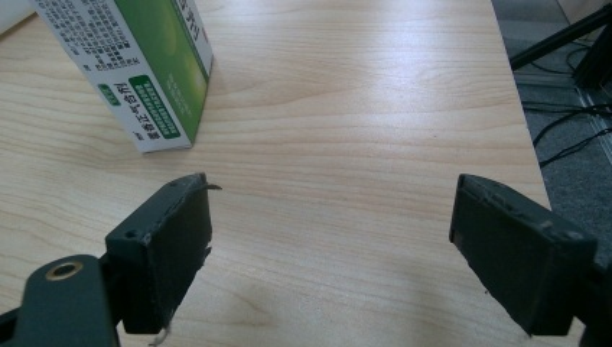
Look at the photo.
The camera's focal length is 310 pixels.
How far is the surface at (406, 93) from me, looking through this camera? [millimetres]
180 mm
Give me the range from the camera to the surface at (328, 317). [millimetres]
108 mm
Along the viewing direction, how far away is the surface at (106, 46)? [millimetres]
121 mm
